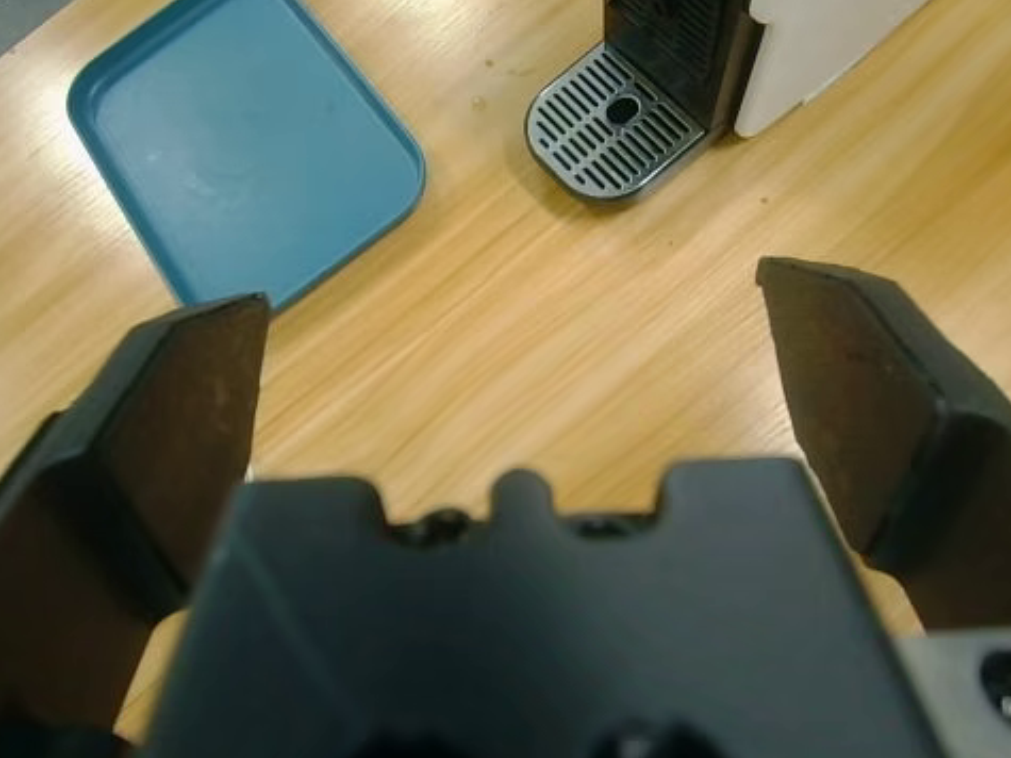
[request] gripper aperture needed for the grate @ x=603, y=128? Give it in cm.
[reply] about 8.0 cm
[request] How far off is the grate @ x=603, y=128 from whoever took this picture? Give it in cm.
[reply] about 34.8 cm
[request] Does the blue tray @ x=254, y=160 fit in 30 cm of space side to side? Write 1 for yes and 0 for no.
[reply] 1
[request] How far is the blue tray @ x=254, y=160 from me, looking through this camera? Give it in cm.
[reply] about 40.1 cm
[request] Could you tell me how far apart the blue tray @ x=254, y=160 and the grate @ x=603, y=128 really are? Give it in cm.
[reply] about 22.1 cm
